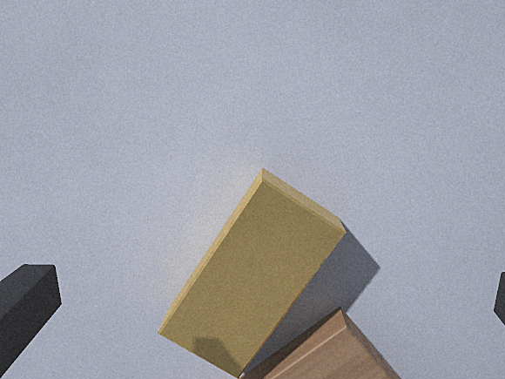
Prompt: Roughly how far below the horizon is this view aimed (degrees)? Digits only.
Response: 77

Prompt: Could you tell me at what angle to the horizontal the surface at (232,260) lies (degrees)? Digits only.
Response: 0

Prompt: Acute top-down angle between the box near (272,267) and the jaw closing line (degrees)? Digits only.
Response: 57

